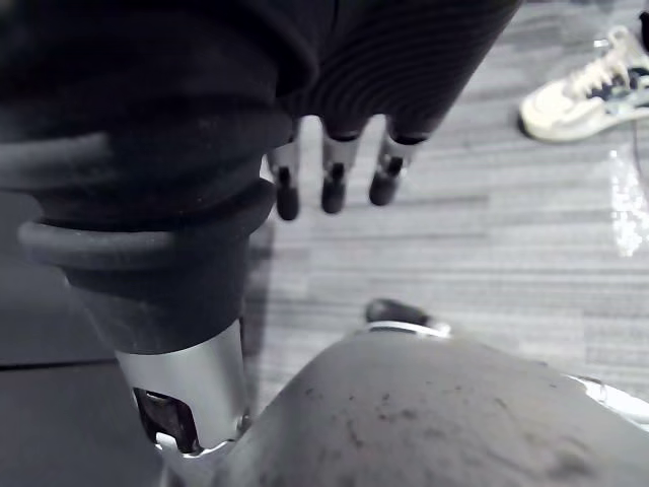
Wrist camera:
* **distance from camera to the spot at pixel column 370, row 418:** 8.8 cm
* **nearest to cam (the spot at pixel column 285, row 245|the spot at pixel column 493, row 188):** the spot at pixel column 493, row 188
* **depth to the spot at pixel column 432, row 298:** 52.6 cm
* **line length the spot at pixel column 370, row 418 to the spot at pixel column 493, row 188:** 55.0 cm
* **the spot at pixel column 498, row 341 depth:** 48.5 cm
